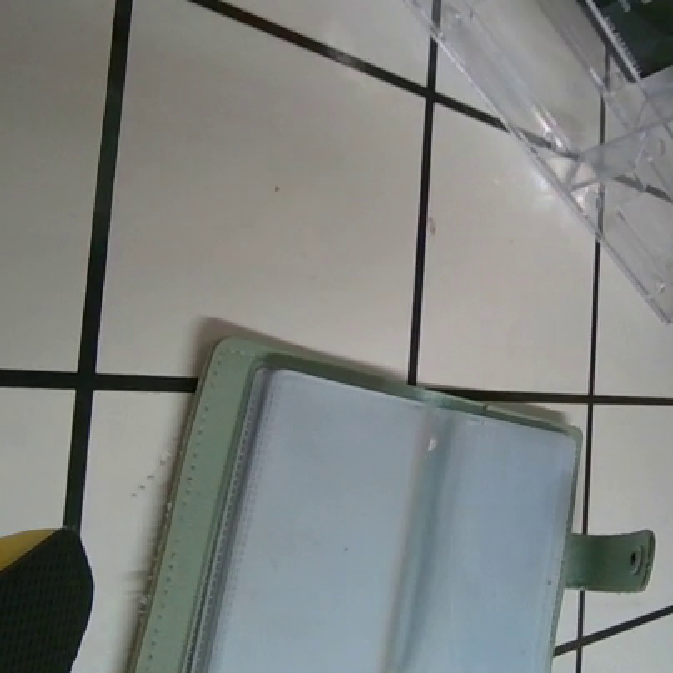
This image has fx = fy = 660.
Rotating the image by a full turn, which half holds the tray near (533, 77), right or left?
right
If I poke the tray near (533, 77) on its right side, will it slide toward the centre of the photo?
yes
